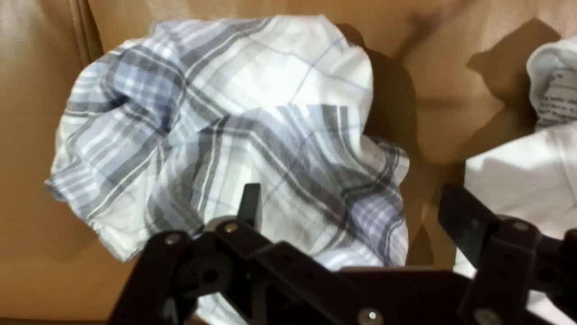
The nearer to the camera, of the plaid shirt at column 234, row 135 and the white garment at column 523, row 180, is the plaid shirt.
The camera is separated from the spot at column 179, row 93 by 0.199 metres.
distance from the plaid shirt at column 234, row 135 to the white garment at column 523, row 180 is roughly 0.202 metres
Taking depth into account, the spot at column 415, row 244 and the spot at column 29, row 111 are 0.395 metres apart.
